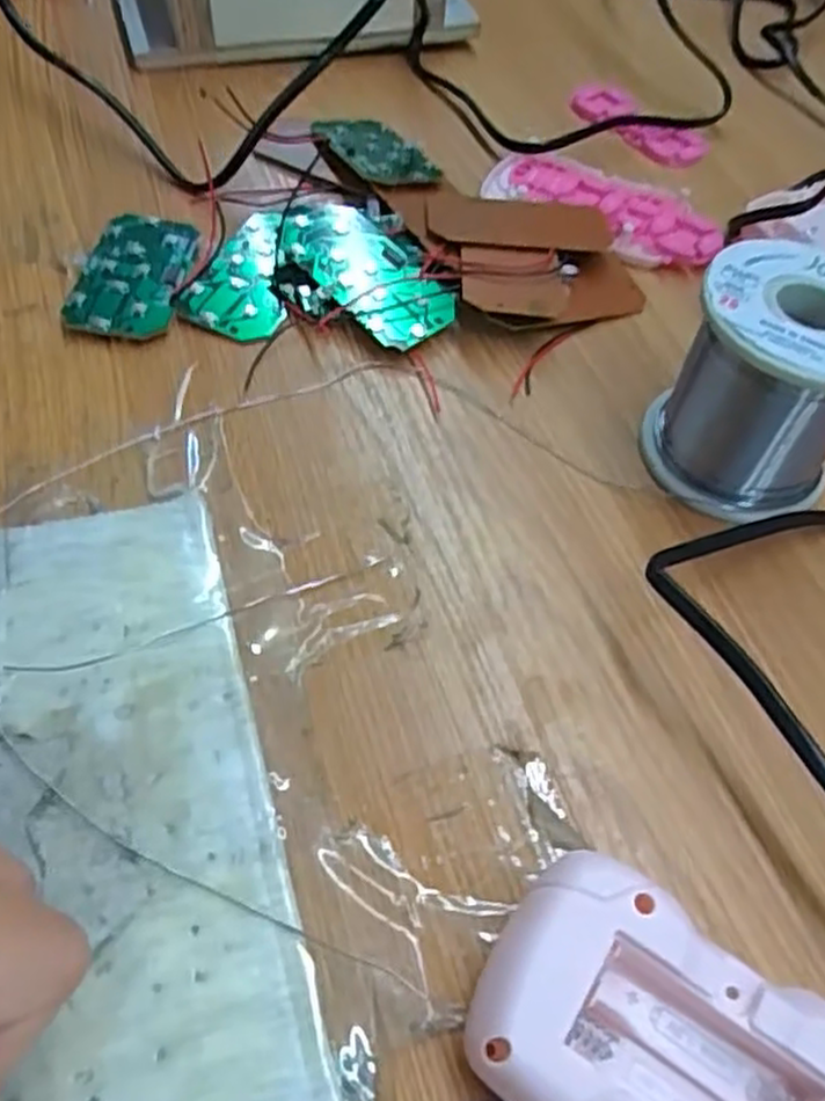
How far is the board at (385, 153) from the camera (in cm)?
38.4
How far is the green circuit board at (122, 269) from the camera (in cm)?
32.7
